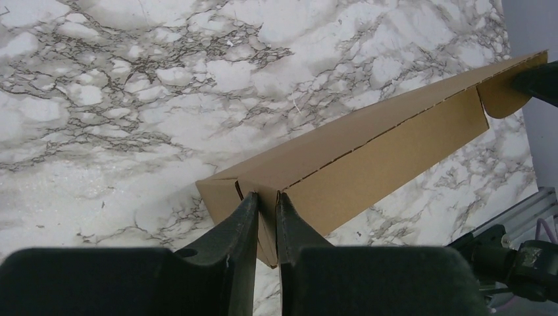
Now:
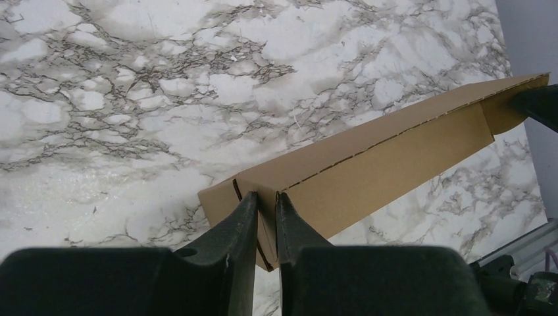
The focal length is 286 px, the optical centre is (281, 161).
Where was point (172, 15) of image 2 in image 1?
[163, 0]
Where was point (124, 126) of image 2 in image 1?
[124, 120]
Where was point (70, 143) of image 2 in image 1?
[72, 140]
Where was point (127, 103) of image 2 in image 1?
[126, 95]
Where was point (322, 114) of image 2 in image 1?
[320, 97]
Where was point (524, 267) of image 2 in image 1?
[515, 235]
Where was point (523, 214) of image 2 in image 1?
[515, 184]
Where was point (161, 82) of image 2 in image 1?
[158, 72]
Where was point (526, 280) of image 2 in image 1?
[517, 247]
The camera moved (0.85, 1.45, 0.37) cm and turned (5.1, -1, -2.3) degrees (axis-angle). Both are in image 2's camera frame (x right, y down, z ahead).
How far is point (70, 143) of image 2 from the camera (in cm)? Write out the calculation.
In image 1: (72, 140)
Lens distortion: small
Without the rotation = (72, 140) rotated by (-5.1, 1, 2.3) degrees = (81, 157)
Disparity in y = 157 − 143 = 14 px
Pixels from centre = 157 − 161 = -4 px
Depth = (focal length × move down − pixels from centre × move ahead) ÷ disparity = (286 × 1.45 − (-4) × 0.37) ÷ 14 = (414.7 − (-1.48)) ÷ 14 = 416.18 ÷ 14 = 29.7 cm
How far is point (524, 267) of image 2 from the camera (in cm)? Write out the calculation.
In image 1: (515, 235)
Lens distortion: small
Without the rotation = (515, 235) rotated by (-5.1, 1, 2.3) degrees = (527, 274)
Disparity in y = 274 − 267 = 7 px, too small to triangulate
Depth ≈ 57.7 cm
